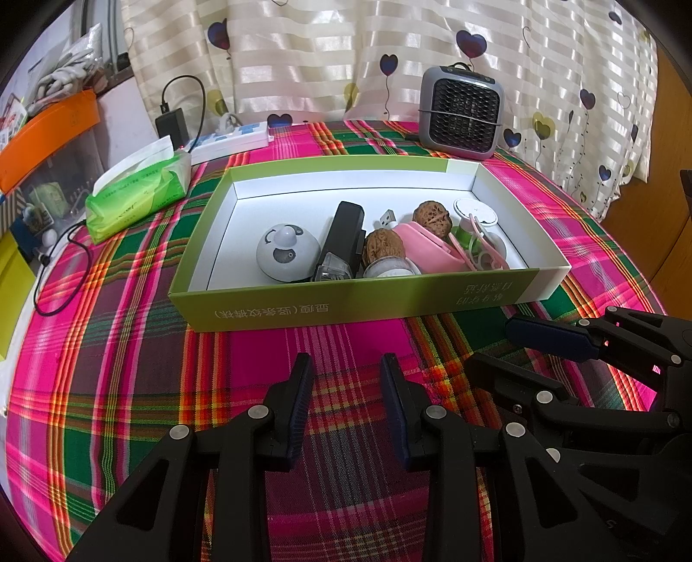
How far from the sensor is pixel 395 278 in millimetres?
118

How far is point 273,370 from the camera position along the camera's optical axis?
0.413 ft

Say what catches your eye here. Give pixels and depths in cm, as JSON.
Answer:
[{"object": "plaid cloth", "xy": [130, 368], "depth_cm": 12.0}, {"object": "green box", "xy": [346, 303], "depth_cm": 12.8}]

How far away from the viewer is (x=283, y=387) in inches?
3.64

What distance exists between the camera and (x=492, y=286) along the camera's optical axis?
0.131 meters

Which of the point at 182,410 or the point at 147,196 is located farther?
the point at 147,196

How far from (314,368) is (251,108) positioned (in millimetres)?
454

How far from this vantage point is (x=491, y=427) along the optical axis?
0.345ft

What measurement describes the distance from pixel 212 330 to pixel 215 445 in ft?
0.279

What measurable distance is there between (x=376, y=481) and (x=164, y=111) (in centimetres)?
49.5

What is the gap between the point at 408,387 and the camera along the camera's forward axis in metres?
0.093

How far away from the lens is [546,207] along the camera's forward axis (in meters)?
0.246

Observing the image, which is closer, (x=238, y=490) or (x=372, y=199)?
(x=238, y=490)

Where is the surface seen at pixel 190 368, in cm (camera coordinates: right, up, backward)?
(-8.5, -4.1, -12.4)

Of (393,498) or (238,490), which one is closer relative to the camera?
(238,490)

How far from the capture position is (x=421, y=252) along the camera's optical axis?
0.487 feet

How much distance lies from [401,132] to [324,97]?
15.2 centimetres

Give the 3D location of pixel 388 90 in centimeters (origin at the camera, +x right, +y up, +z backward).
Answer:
(7.7, 37.3, -38.0)
